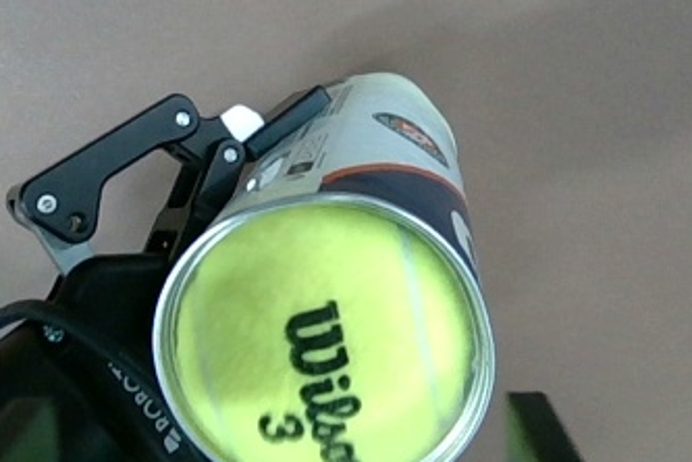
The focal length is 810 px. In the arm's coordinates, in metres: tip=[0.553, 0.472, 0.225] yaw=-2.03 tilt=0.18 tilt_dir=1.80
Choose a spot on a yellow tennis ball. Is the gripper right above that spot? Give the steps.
Yellow tennis ball: pixel (327, 346)
Spot straight below the gripper: (286, 399)
Offset right in the picture ≈ 0.009 m
Offset up in the picture ≈ 0.012 m
Picture right, in the arm's axes = (cos(yaw), sin(yaw)) = (cos(-2.03), sin(-2.03)) = (-0.443, -0.896)
Picture up, in the arm's axes = (-sin(yaw), cos(yaw)) = (0.896, -0.443)
Move = offset right × picture right + offset up × picture up = 0.009 × (-0.443, -0.896) + 0.012 × (0.896, -0.443) = (0.007, -0.013) m
Goal = tip + move = (0.553, 0.472) + (0.007, -0.013) = (0.560, 0.459) m
Distance to move = √(0.007² + (-0.013)²) = 0.015 m
Lined up (within 0.02 m)? 0.015 < 0.02, so yes
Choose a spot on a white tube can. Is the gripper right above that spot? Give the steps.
White tube can: pixel (397, 140)
Spot straight below the gripper: (286, 399)
Offset right in the picture ≈ 0.020 m
Offset up in the picture ≈ 0.042 m
Picture right, in the arm's axes = (cos(yaw), sin(yaw)) = (cos(-2.03), sin(-2.03)) = (-0.443, -0.896)
Picture up, in the arm's axes = (-sin(yaw), cos(yaw)) = (0.896, -0.443)
Move = offset right × picture right + offset up × picture up = 0.020 × (-0.443, -0.896) + 0.042 × (0.896, -0.443) = (0.029, -0.037) m
Goal = tip + move = (0.553, 0.472) + (0.029, -0.037) = (0.582, 0.435) m
Distance to move = √(0.029² + (-0.037)²) = 0.047 m
Lined up (within 0.02 m)? 0.047 ≥ 0.02, so no
